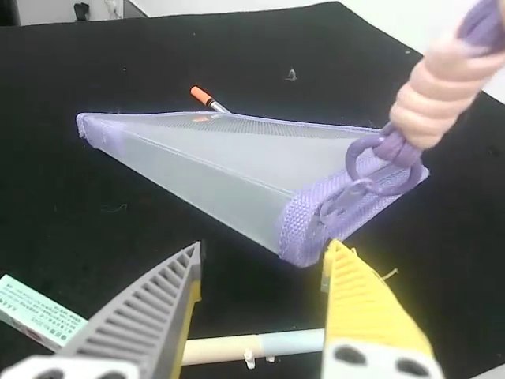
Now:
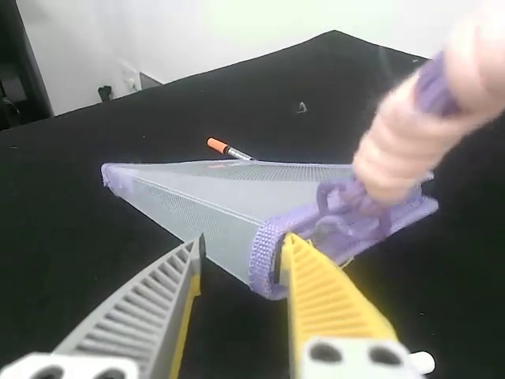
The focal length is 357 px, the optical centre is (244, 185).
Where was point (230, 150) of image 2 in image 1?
[214, 103]
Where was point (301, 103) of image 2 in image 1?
[291, 70]
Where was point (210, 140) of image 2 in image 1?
[194, 88]
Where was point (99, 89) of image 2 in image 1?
[75, 5]
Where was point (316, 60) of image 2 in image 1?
[314, 28]
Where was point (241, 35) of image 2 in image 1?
out of view
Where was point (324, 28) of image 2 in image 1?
out of view
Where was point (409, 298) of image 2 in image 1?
hidden
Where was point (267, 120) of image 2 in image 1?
[256, 81]
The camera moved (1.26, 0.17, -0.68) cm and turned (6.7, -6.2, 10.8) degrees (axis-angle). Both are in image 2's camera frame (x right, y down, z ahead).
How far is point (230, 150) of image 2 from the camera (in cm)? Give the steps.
Match in image 1: (214, 103)
Lens distortion: small
Corrected for the turn = (214, 103) rotated by (-6.7, 6.2, -10.8) degrees = (242, 149)
Disparity in x = 242 - 230 = 12 px
Pixels from centre = 242 - 244 = -2 px
Depth = (focal length × move right - pixels from centre × move ahead) / disparity = (357 × 1.26 - (-2) × (-0.68)) / 12 = (449.82 - 1.36) / 12 = 448.46 / 12 = 37.4 cm
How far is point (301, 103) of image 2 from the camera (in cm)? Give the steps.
Match in image 1: (291, 70)
Lens distortion: small
Corrected for the turn = (291, 70) rotated by (-6.7, 6.2, -10.8) degrees = (310, 103)
Disparity in x = 310 - 301 = 9 px, too small to triangulate
Estimated depth ≈ 47.5 cm
